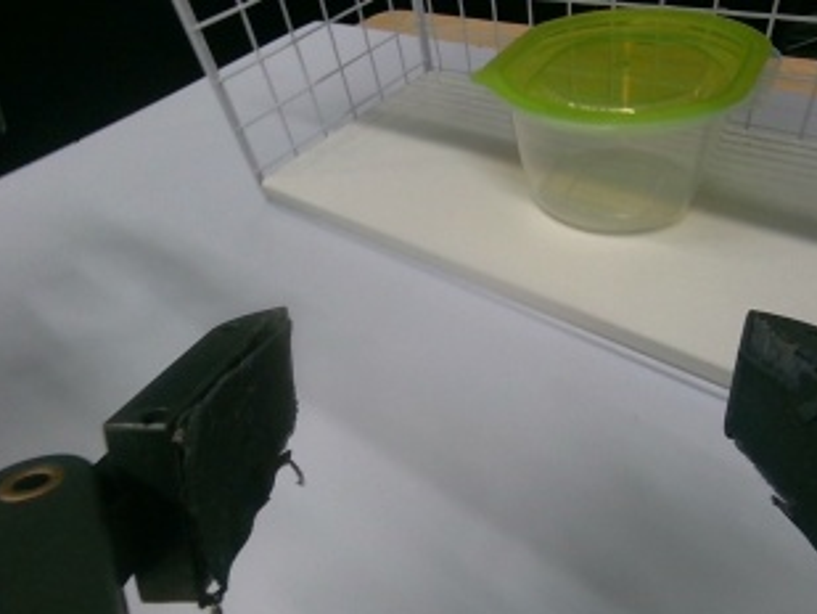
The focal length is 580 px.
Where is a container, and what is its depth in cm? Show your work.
Position in the image: (625, 80)
Endpoints: (513, 43), (704, 152)
Size in the image = sqrt((704 - 513)^2 + (152 - 43)^2) = 220 px
True size: about 9.3 cm
Depth = focal length * true size / size in the image = 580 * 9.3 / 220 = 24.5 cm
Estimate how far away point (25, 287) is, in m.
0.31
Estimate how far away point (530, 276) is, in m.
0.24
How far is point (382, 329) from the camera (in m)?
0.25
